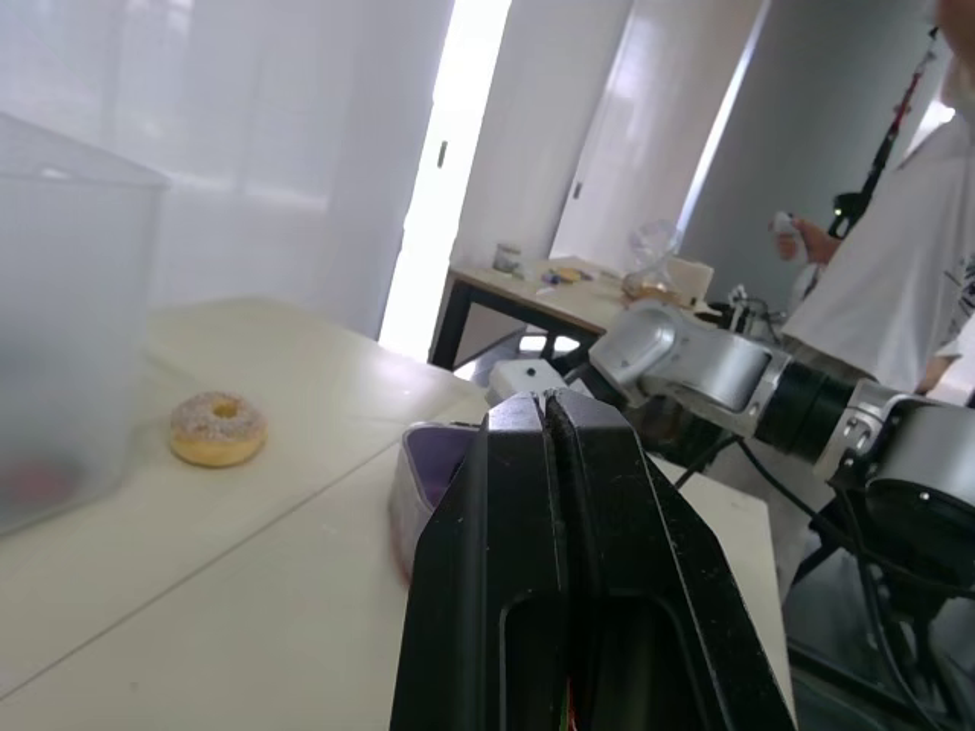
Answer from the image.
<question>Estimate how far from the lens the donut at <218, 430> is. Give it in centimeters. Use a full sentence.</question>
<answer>From the lens, the donut at <218, 430> is about 47.9 centimeters away.</answer>
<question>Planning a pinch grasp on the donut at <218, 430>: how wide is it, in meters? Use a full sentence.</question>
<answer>The estimated width of the donut at <218, 430> is 0.074 meters.</answer>
